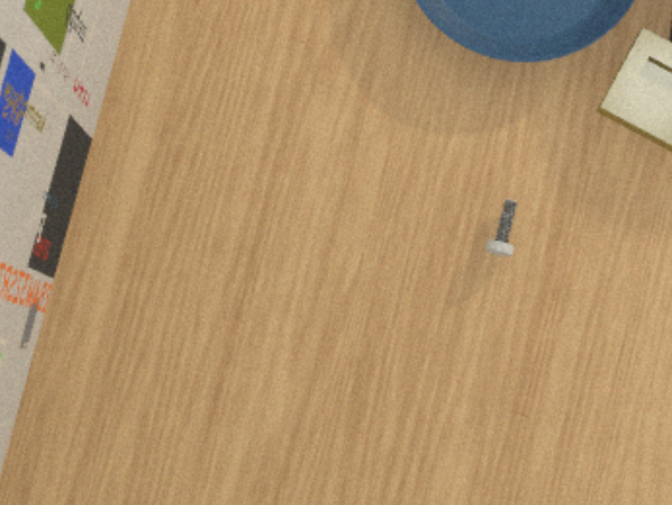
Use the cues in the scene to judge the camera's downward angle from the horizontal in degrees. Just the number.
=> 84
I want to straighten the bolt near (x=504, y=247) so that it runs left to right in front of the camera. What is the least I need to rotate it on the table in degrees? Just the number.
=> 76
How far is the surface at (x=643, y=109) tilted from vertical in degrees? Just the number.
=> 90
